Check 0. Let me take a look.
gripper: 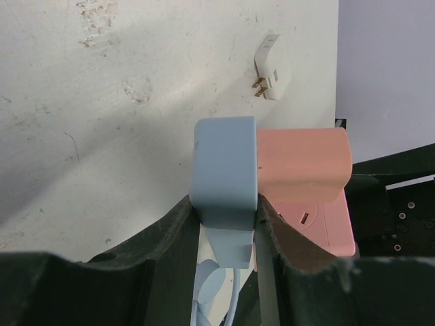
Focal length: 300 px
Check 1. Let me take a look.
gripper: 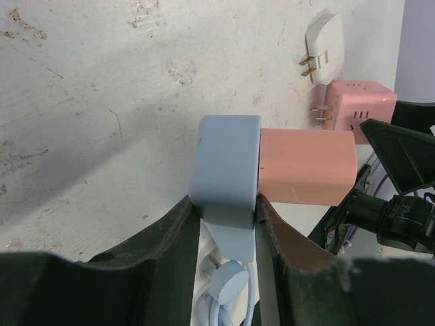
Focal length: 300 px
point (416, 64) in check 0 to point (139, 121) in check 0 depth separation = 37.3 centimeters
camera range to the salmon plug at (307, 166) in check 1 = 12.6 centimeters
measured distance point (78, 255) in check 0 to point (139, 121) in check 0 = 9.4 centimeters
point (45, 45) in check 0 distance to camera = 15.1 centimeters
